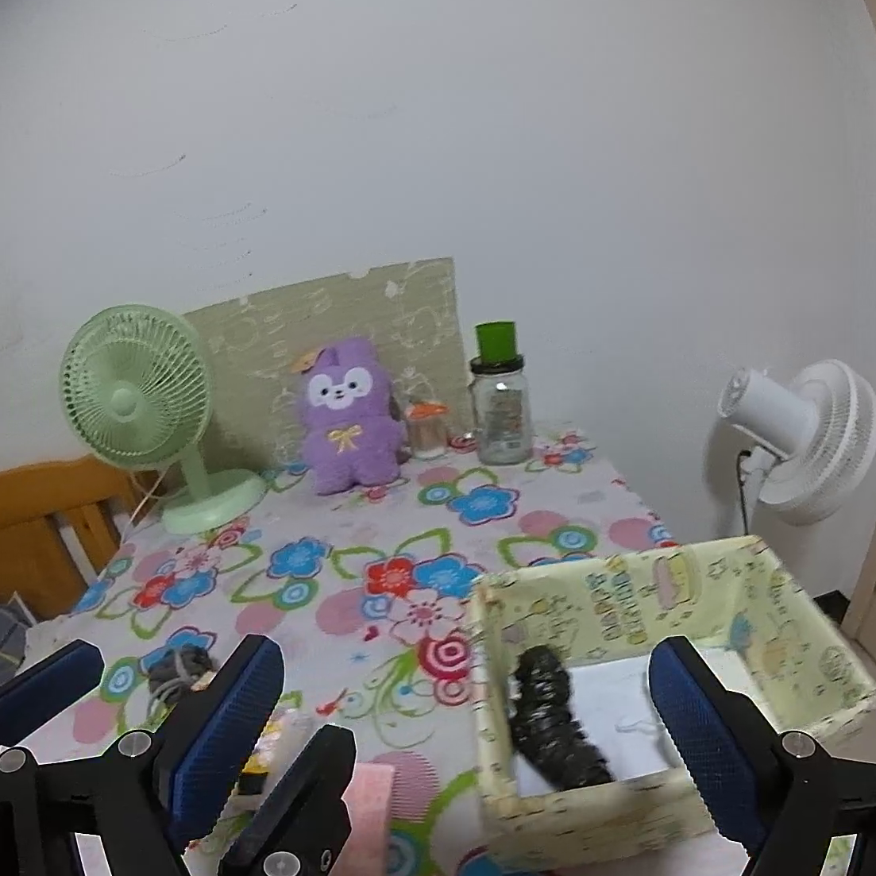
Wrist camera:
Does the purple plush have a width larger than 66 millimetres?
Yes.

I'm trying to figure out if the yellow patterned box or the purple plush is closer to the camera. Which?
The yellow patterned box.

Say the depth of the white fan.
624 millimetres.

